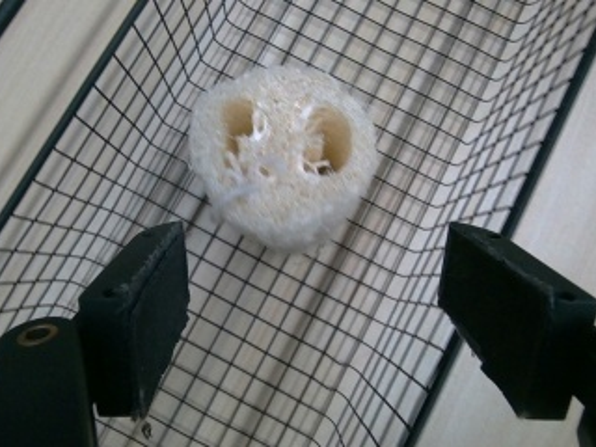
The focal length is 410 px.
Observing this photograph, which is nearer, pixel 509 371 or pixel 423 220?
pixel 509 371

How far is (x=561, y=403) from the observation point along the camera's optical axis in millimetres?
72

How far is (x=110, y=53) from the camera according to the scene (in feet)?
0.45

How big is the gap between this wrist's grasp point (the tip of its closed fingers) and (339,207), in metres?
0.02

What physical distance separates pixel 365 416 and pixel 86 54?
0.24 m

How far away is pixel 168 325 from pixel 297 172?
62 mm

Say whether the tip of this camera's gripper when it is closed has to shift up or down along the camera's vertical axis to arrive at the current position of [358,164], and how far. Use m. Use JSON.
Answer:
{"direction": "up", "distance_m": 0.026}

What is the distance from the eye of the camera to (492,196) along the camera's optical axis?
21.8 cm

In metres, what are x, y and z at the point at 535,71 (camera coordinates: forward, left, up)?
(0.227, -0.130, 0.084)

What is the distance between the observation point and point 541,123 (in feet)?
0.74

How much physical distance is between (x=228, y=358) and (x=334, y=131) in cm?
12.5

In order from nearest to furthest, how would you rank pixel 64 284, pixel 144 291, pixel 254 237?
pixel 144 291
pixel 254 237
pixel 64 284

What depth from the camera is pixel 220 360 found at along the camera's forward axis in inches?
7.76

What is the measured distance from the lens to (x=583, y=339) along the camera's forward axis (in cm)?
6.9

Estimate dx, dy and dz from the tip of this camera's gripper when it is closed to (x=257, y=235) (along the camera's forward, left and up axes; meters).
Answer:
(0.008, 0.017, 0.004)

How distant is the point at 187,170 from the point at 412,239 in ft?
0.40

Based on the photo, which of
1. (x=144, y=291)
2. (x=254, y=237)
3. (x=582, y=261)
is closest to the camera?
(x=144, y=291)

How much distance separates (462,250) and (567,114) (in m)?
0.08

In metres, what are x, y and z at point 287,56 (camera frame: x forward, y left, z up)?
(0.218, 0.006, 0.090)

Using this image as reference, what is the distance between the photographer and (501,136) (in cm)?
22.2

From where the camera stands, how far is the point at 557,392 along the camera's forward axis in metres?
0.07

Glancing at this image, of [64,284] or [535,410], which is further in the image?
[64,284]

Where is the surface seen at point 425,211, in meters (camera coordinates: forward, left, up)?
(0.214, -0.066, 0.006)

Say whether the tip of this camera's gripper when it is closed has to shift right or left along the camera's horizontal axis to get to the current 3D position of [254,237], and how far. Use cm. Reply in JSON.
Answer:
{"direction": "left", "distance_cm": 1.8}

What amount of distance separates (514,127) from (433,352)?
0.417 ft

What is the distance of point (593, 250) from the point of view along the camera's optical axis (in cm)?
21.9

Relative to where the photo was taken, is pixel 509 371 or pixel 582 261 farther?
pixel 582 261
